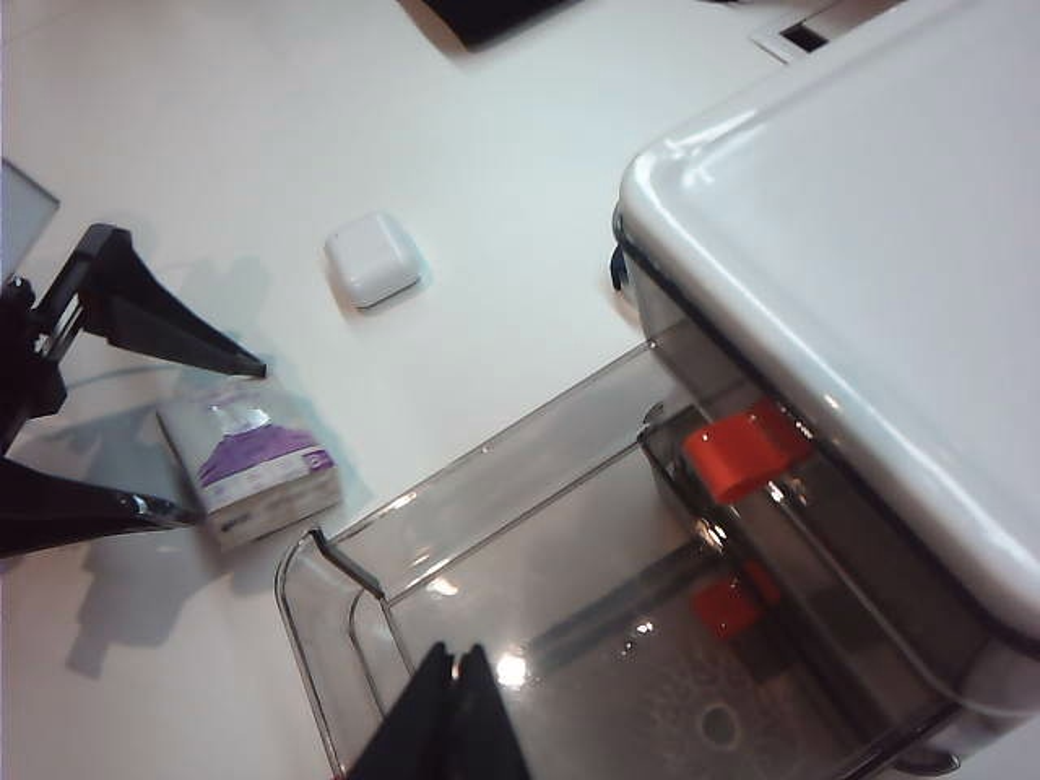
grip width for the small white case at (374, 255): 4.2 centimetres
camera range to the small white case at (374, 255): 38.8 centimetres
